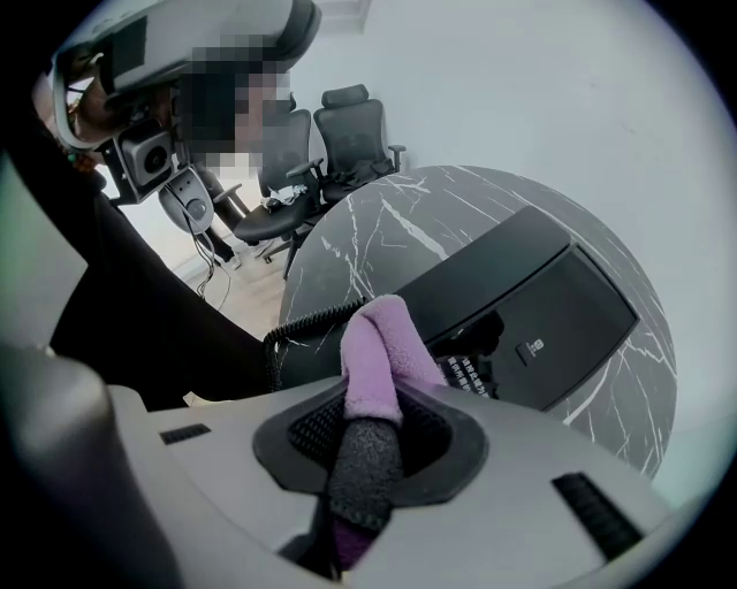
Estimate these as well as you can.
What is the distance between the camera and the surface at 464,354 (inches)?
Somewhere near 3.8 inches.
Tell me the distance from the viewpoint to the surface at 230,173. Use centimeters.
Maybe 104.5 centimeters.
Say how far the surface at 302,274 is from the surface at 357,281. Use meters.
About 0.081 meters, straight-line.
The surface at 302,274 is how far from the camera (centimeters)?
22.7 centimeters from the camera.
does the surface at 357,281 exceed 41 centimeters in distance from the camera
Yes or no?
no
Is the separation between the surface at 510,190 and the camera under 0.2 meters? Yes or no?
no
